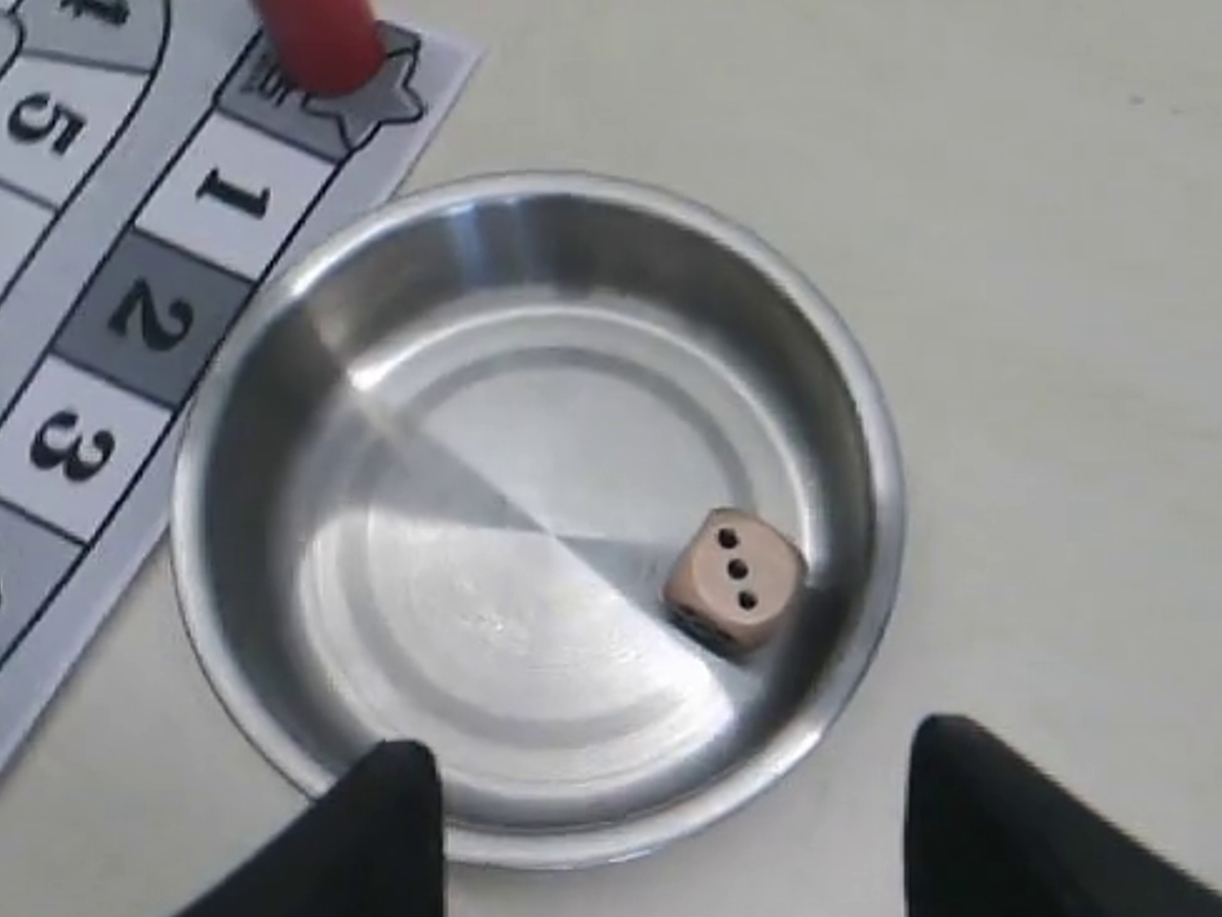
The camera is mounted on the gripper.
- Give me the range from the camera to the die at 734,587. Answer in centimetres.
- 31.1 cm
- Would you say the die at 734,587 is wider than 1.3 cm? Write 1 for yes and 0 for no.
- 1
